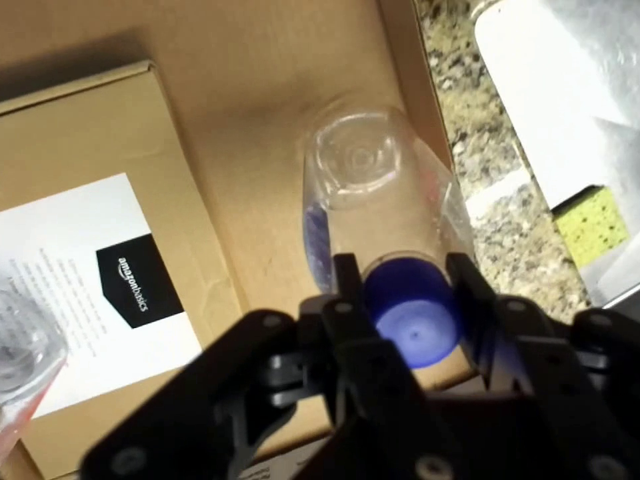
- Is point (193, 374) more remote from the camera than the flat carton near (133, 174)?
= no
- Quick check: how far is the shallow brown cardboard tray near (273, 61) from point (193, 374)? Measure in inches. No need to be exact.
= 10
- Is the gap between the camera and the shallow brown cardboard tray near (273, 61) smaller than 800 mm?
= yes
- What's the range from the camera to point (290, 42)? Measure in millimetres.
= 304
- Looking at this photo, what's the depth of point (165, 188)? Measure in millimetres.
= 293
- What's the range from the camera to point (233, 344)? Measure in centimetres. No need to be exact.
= 11
